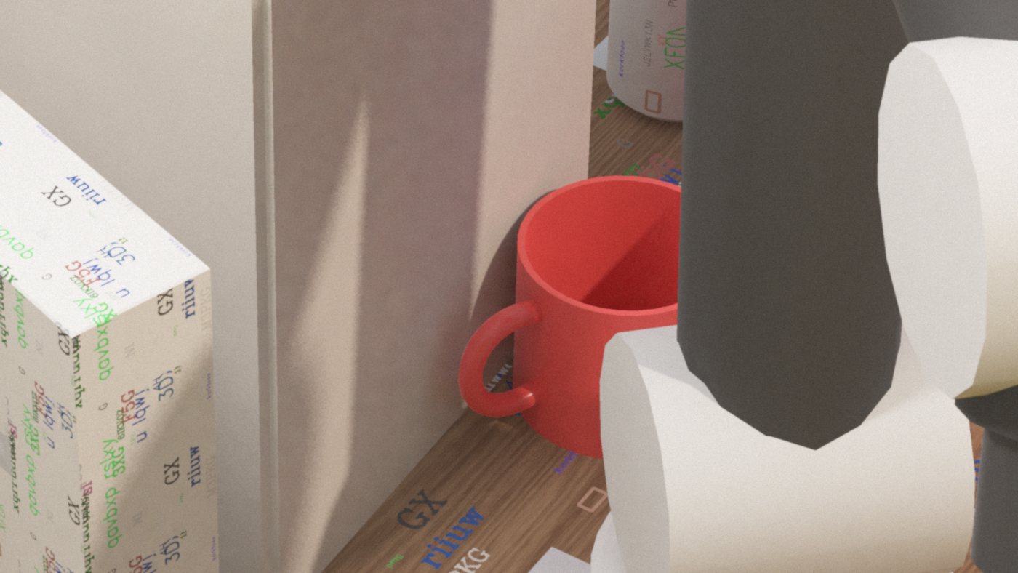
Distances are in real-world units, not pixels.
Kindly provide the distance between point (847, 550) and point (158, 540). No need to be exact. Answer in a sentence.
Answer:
Going straight from point (847, 550) to point (158, 540) covers 0.3 meters.
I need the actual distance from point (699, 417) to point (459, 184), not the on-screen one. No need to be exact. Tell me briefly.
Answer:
Straight-line distance, point (699, 417) to point (459, 184): 0.2 meters.
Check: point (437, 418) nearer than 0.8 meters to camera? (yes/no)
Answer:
No
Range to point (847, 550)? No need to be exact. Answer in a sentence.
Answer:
Seen from the camera, point (847, 550) lies at a depth of 1.6 meters.
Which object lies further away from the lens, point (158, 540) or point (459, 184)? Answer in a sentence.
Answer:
Looking at point (158, 540) and point (459, 184), the one further back is point (459, 184).
